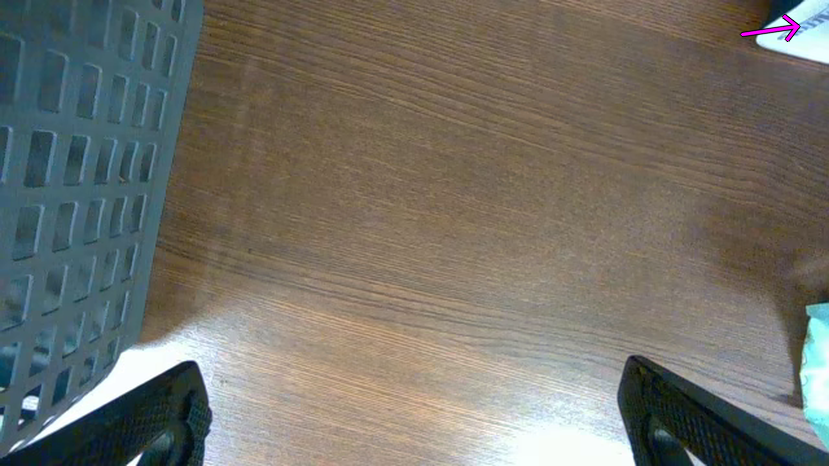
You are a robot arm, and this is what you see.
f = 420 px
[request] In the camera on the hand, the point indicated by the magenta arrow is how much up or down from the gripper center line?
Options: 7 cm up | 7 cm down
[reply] 7 cm up
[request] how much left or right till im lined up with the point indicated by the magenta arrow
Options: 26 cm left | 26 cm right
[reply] 26 cm right
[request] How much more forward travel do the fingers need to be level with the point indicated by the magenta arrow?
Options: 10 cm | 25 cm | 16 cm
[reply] 25 cm
